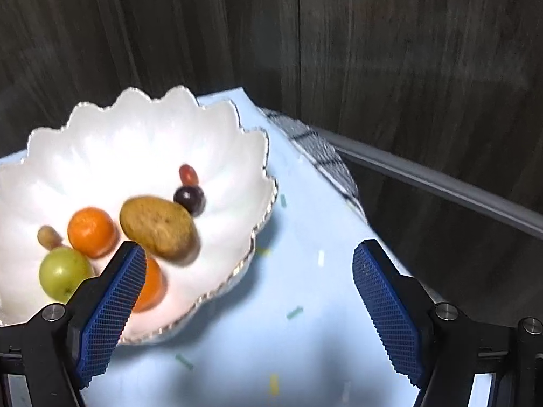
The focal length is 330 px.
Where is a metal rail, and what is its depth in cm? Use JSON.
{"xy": [487, 204], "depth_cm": 35.1}
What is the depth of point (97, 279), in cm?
8.7
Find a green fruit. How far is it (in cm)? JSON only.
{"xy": [64, 273], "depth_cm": 21.3}
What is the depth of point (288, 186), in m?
0.320
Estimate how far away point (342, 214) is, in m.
0.284
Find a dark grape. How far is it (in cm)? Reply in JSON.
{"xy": [189, 199], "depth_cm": 28.9}
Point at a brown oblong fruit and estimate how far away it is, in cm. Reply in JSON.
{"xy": [159, 229], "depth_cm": 25.2}
